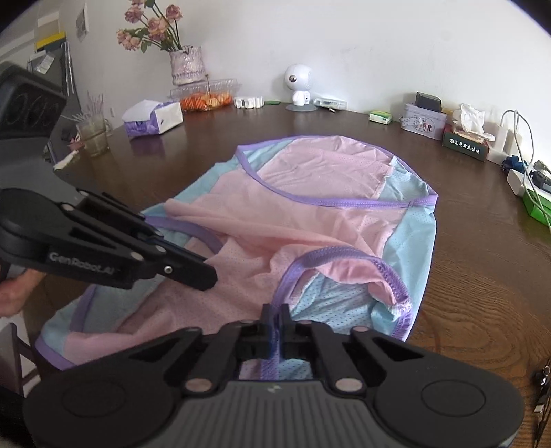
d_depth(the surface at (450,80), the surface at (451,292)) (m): 0.21
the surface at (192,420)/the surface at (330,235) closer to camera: surface at (192,420)
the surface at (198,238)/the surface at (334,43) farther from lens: surface at (334,43)
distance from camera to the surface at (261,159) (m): 0.36
